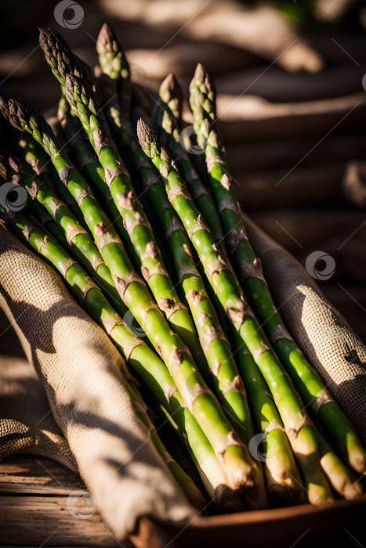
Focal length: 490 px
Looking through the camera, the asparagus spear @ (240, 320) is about 8 inches away.
